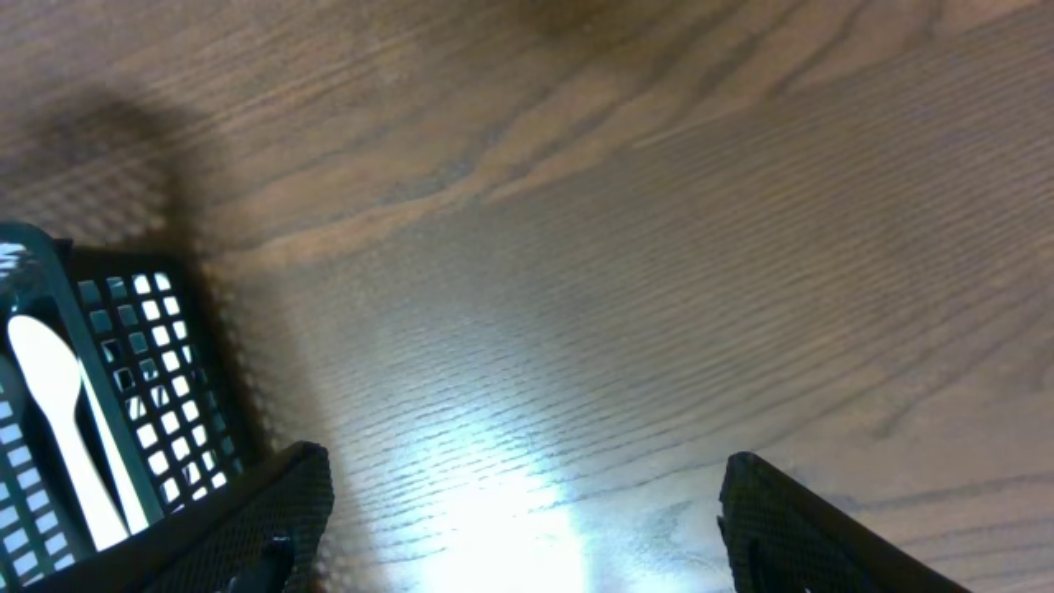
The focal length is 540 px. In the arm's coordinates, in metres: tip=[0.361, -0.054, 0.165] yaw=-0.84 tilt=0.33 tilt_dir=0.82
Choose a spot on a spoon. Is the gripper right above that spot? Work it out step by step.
Spoon: pixel (50, 363)
Spot straight below the gripper: (534, 329)
Offset right in the image ~ -0.245 m
Offset up in the image ~ -0.017 m
Image right, in the arm's axes = (cos(yaw), sin(yaw)) = (cos(-0.84), sin(-0.84)) = (0.667, -0.745)
Image up, in the arm's axes = (-sin(yaw), cos(yaw)) = (0.745, 0.667)
Move = offset right * image right + offset up * image up = -0.245 * (0.667, -0.745) + (-0.017) * (0.745, 0.667) = (-0.176, 0.171) m
New position = tip + move = (0.361, -0.054) + (-0.176, 0.171) = (0.185, 0.117) m
Length of the move = sqrt((-0.176)**2 + 0.171**2) = 0.245 m
Lined up (within 0.02 m)? 0.245 >= 0.02, so no
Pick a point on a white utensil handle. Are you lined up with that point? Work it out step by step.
White utensil handle: pixel (107, 529)
Spot straight below the gripper: (534, 329)
Offset right in the image ~ -0.224 m
Offset up in the image ~ -0.108 m
Image right, in the arm's axes = (cos(yaw), sin(yaw)) = (cos(-0.84), sin(-0.84)) = (0.667, -0.745)
Image up, in the arm's axes = (-sin(yaw), cos(yaw)) = (0.745, 0.667)
Move = offset right * image right + offset up * image up = -0.224 * (0.667, -0.745) + (-0.108) * (0.745, 0.667) = (-0.230, 0.095) m
New position = tip + move = (0.361, -0.054) + (-0.230, 0.095) = (0.131, 0.041) m
Length of the move = sqrt((-0.230)**2 + 0.095**2) = 0.249 m
Lined up (within 0.02 m)? 0.249 >= 0.02, so no
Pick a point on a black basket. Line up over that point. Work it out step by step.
Black basket: pixel (111, 297)
Spot straight below the gripper: (534, 329)
Offset right in the image ~ -0.170 m
Offset up in the image ~ 0.022 m
Image right, in the arm's axes = (cos(yaw), sin(yaw)) = (cos(-0.84), sin(-0.84)) = (0.667, -0.745)
Image up, in the arm's axes = (-sin(yaw), cos(yaw)) = (0.745, 0.667)
Move = offset right * image right + offset up * image up = -0.170 * (0.667, -0.745) + 0.022 * (0.745, 0.667) = (-0.097, 0.141) m
New position = tip + move = (0.361, -0.054) + (-0.097, 0.141) = (0.264, 0.087) m
Length of the move = sqrt((-0.097)**2 + 0.141**2) = 0.171 m
Lined up before the move (within 0.02 m)? 0.171 >= 0.02, so no
